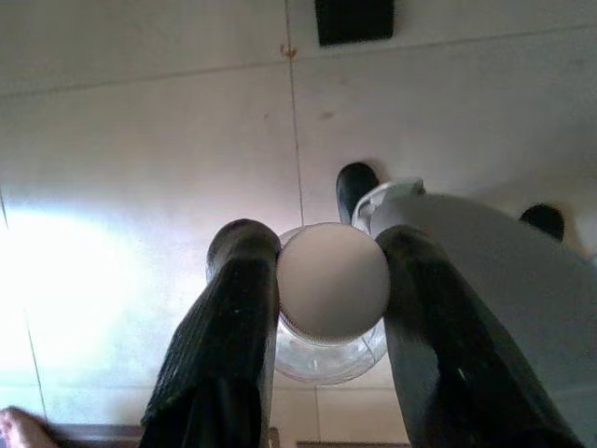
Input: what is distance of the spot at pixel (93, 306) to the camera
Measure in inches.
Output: 28.3 inches.
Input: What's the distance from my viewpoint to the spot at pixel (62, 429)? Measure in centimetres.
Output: 80.2 centimetres.
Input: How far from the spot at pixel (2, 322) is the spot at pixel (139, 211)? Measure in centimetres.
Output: 39.8 centimetres.
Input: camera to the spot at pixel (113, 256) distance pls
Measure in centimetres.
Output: 69.4 centimetres.
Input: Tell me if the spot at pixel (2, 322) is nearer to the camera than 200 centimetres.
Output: Yes.
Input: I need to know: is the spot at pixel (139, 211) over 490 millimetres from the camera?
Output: Yes.
